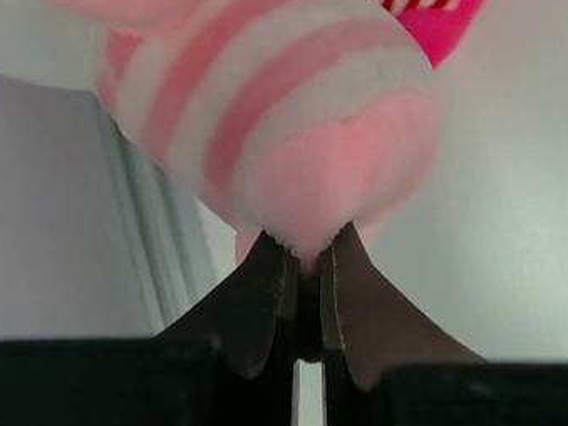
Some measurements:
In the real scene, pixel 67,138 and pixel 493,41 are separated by 0.290 m, point to point.
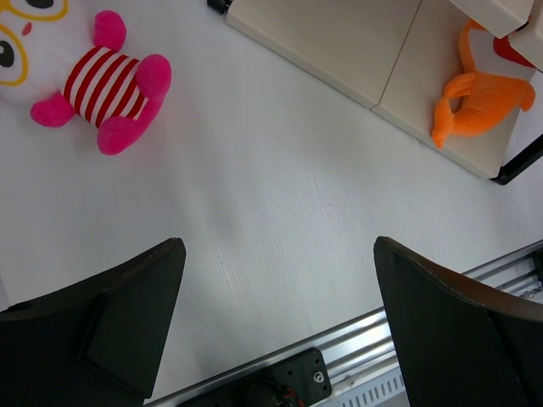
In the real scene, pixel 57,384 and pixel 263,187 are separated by 0.374 m, point to point.
